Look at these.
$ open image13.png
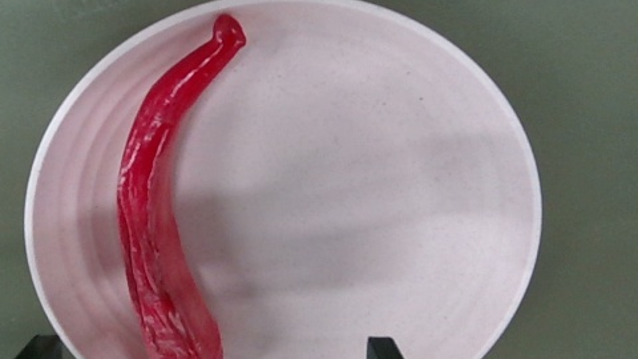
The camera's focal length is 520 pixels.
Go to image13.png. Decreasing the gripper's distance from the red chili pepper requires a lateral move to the left.
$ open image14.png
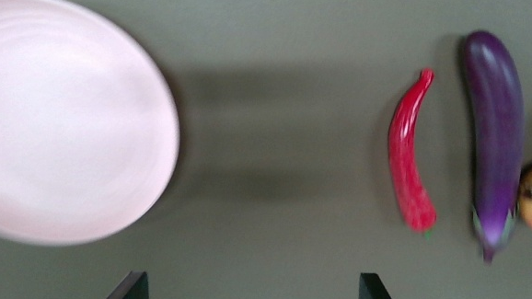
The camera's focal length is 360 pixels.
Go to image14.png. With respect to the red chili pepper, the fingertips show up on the left side of the frame.
